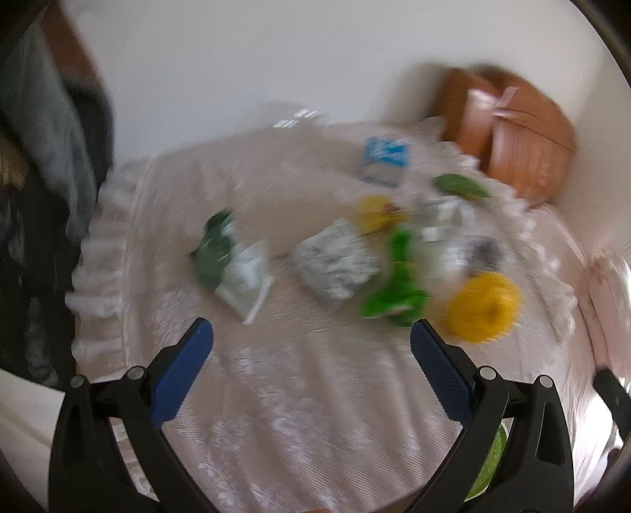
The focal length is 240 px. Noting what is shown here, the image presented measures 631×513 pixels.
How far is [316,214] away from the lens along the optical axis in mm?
306

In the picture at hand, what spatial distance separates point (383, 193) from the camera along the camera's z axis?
13.37 inches

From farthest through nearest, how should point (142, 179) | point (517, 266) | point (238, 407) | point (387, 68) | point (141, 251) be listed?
point (387, 68) → point (142, 179) → point (517, 266) → point (141, 251) → point (238, 407)

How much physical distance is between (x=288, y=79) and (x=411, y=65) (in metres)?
0.272

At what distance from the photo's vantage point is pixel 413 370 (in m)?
0.211

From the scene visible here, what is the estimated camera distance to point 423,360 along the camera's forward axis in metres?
0.096

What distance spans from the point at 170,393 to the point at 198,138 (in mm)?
450

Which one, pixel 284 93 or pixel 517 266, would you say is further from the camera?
pixel 284 93

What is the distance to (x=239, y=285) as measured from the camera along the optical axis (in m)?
0.223

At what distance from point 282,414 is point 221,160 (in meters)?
0.368

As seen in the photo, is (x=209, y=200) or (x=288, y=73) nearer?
(x=209, y=200)

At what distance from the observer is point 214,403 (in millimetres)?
183

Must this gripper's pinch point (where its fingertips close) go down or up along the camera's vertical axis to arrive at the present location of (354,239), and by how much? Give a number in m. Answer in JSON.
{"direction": "up", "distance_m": 0.054}

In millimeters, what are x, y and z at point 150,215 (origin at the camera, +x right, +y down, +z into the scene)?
(-227, -59, 287)

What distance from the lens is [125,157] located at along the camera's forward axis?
1.115 ft

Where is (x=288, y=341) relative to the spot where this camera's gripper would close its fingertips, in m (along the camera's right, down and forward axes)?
(-0.021, 0.045, 0.091)

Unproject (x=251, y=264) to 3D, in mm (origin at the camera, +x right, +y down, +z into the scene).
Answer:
(-56, 6, 223)

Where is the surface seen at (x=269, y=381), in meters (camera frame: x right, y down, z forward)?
(-0.038, 0.113, 0.200)

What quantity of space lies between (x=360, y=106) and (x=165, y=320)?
0.513m

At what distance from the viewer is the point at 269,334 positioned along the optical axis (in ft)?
0.735

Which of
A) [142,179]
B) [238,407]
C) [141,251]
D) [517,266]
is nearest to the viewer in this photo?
[238,407]

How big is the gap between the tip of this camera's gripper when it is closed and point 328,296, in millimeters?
105

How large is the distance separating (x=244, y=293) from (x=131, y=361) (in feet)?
0.497

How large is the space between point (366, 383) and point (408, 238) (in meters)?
0.146

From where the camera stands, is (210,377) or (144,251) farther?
(144,251)

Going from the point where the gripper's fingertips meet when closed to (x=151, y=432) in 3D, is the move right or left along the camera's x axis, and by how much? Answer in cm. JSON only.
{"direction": "left", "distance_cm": 4.2}

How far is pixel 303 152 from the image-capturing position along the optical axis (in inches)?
14.96
